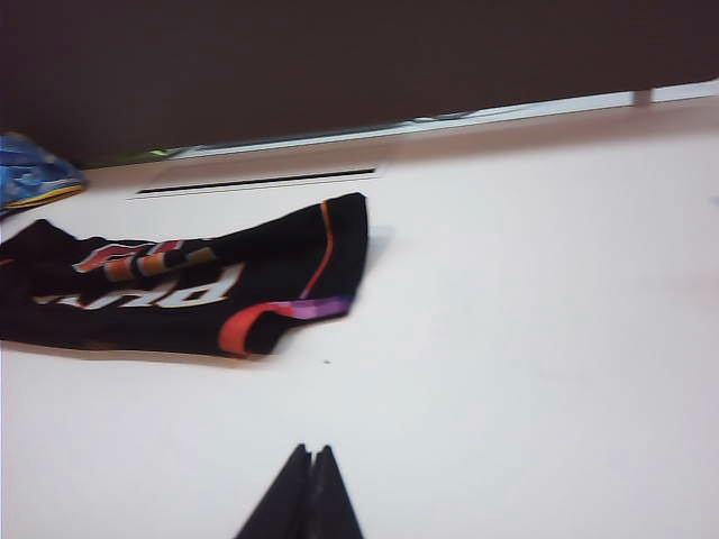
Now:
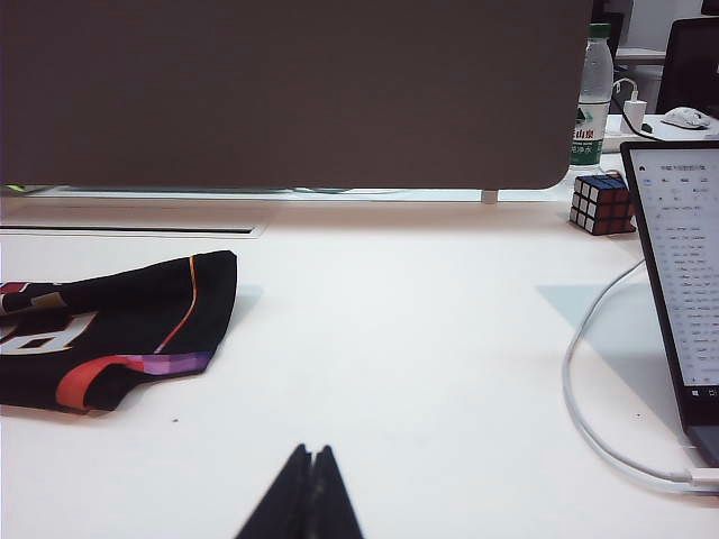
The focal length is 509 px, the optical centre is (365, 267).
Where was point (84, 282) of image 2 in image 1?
[230, 235]
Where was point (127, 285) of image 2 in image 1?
[267, 235]
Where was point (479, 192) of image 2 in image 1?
[628, 95]
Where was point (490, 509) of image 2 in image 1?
[679, 456]
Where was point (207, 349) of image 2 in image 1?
[348, 292]
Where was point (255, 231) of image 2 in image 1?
[380, 170]
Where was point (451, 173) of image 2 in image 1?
[593, 76]
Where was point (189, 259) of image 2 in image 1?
[320, 205]
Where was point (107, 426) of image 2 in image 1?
[265, 369]
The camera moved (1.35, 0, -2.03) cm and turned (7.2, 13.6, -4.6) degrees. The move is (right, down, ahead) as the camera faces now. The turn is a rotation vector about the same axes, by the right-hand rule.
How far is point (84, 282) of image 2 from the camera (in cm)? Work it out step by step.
In image 1: (230, 235)
Lens distortion: small
With the camera's turn undone = (230, 235) rotated by (-7.2, -13.6, 4.6) degrees = (90, 282)
Shift in x = 90 - 84 = 6 px, too small to triangulate
Depth ≈ 45.6 cm
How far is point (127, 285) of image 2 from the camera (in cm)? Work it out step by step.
In image 1: (267, 235)
Lens distortion: small
With the camera's turn undone = (267, 235) rotated by (-7.2, -13.6, 4.6) degrees = (134, 286)
Shift in x = 134 - 127 = 7 px, too small to triangulate
Depth ≈ 45.9 cm
